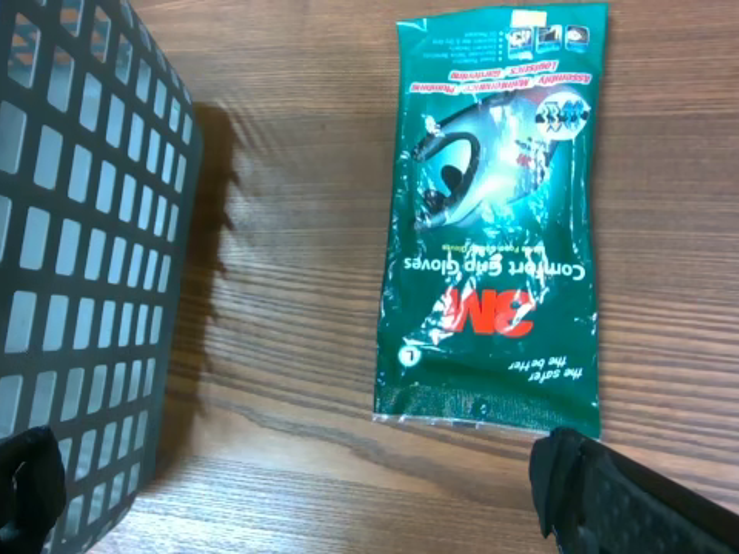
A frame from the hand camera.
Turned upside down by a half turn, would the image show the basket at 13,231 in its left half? No
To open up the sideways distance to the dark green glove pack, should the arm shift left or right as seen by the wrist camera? Left
